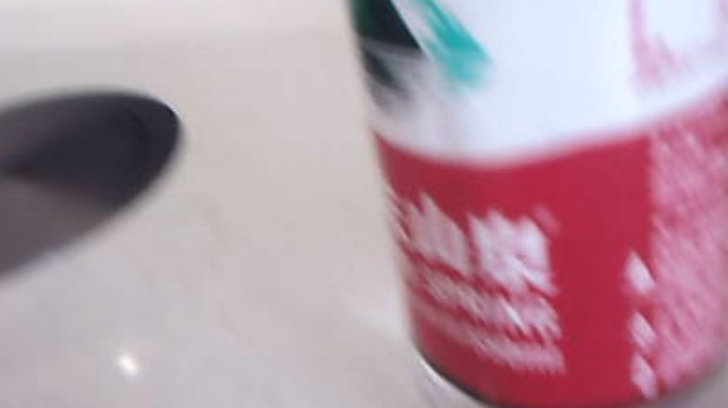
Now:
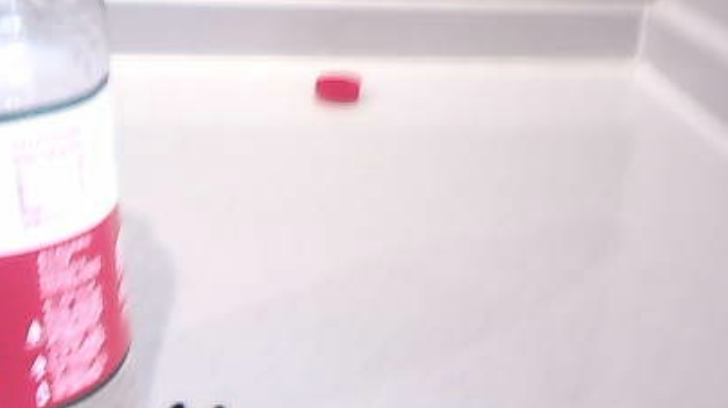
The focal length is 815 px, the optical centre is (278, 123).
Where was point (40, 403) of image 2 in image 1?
[643, 391]
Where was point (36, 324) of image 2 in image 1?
[641, 260]
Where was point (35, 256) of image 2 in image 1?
[644, 140]
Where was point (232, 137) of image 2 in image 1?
hidden
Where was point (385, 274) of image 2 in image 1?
out of view
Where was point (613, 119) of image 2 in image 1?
out of view
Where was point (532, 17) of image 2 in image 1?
out of view
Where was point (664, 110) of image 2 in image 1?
out of view
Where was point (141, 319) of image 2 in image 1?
hidden
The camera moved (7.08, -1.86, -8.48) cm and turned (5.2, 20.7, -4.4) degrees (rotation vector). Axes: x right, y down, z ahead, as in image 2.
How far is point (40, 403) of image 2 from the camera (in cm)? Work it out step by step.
In image 1: (643, 391)
Lens distortion: small
Corrected for the turn = (643, 391) rotated by (-5.2, -20.7, 4.4) degrees = (311, 465)
Parallax in x = 311 − 40 = 271 px
Pixels from centre = 311 − 278 = 33 px
Depth = (focal length × move right − pixels from centre × move ahead) ÷ parallax = (815 × 7.08 − 33 × (-8.48)) ÷ 271 = (5770.2 − (-279.84)) ÷ 271 = 6050.04 ÷ 271 = 22.3 cm
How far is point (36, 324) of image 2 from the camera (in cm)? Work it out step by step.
In image 1: (641, 260)
Lens distortion: small
Corrected for the turn = (641, 260) rotated by (-5.2, -20.7, 4.4) degrees = (316, 338)
Parallax in x = 316 − 36 = 280 px
Pixels from centre = 316 − 278 = 38 px
Depth = (focal length × move right − pixels from centre × move ahead) ÷ parallax = (815 × 7.08 − 38 × (-8.48)) ÷ 280 = (5770.2 − (-322.24)) ÷ 280 = 6092.44 ÷ 280 = 21.8 cm
